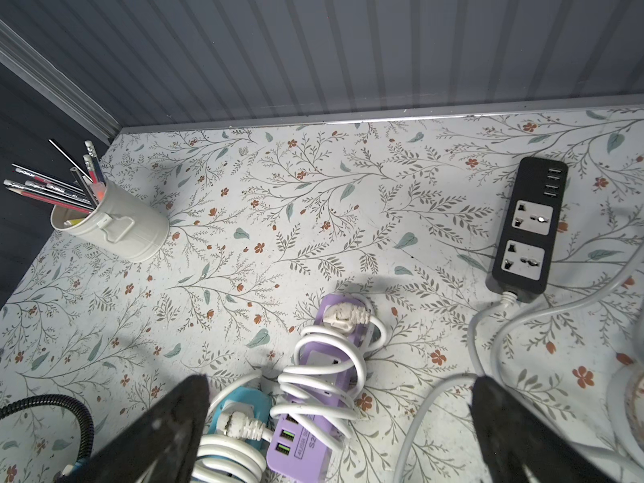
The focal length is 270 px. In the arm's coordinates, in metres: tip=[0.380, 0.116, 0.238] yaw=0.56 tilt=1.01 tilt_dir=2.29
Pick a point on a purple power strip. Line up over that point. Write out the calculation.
Purple power strip: pixel (314, 398)
Spot straight below the gripper: (394, 402)
Error right in the picture ≈ -0.061 m
Error up in the picture ≈ 0.002 m
Picture right, in the arm's axes = (cos(yaw), sin(yaw)) = (cos(0.56), sin(0.56)) = (0.847, 0.531)
Picture up, in the arm's axes = (-sin(yaw), cos(yaw)) = (-0.531, 0.847)
Move = error right * picture right + error up * picture up = -0.061 * (0.847, 0.531) + 0.002 * (-0.531, 0.847) = (-0.053, -0.031) m
Goal = tip + move = (0.380, 0.116) + (-0.053, -0.031) = (0.327, 0.085) m
Distance to move = sqrt((-0.053)^2 + (-0.031)^2) = 0.061 m
Already lined up (within 0.02 m)? 0.061 >= 0.02, so no
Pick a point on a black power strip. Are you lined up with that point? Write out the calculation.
Black power strip: pixel (527, 230)
Spot straight below the gripper: (394, 402)
Error right in the picture ≈ 0.160 m
Error up in the picture ≈ 0.151 m
Picture right, in the arm's axes = (cos(yaw), sin(yaw)) = (cos(0.56), sin(0.56)) = (0.847, 0.531)
Picture up, in the arm's axes = (-sin(yaw), cos(yaw)) = (-0.531, 0.847)
Move = error right * picture right + error up * picture up = 0.160 * (0.847, 0.531) + 0.151 * (-0.531, 0.847) = (0.055, 0.213) m
Goal = tip + move = (0.380, 0.116) + (0.055, 0.213) = (0.435, 0.329) m
Distance to move = sqrt(0.055^2 + 0.213^2) = 0.220 m
Lined up (within 0.02 m)? 0.220 >= 0.02, so no
